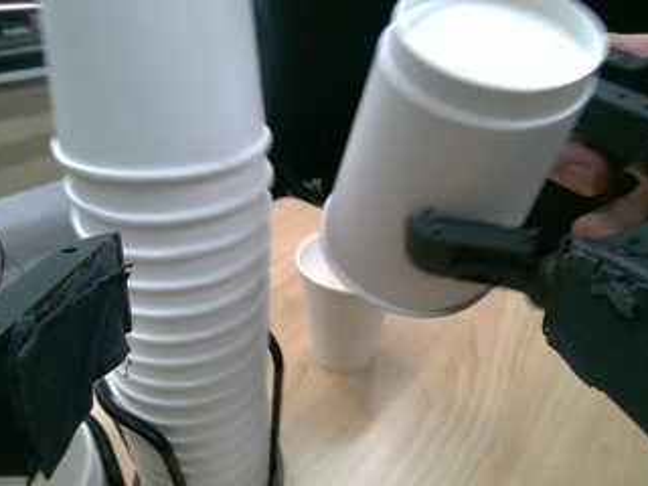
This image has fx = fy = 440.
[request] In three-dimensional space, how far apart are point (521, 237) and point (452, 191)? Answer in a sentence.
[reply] The estimated distance from point (452, 191) to point (521, 237) is 2.5 cm.
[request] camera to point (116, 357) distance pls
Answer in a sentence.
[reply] In this image, the depth of point (116, 357) is roughly 8.5 cm.
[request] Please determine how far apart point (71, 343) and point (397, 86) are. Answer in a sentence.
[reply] Taking depth into account, point (71, 343) and point (397, 86) are 11.0 cm apart.
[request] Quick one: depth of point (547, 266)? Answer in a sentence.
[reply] The distance between the camera and point (547, 266) comes out to 13.6 cm.
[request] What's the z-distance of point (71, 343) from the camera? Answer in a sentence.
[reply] Point (71, 343) has a depth from the camera of 7.0 cm.
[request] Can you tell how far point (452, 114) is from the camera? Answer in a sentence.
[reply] Point (452, 114) is at a depth of 12.7 cm.
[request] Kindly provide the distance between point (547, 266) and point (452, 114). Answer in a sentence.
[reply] As the crow flies, point (547, 266) to point (452, 114) is 5.4 cm.
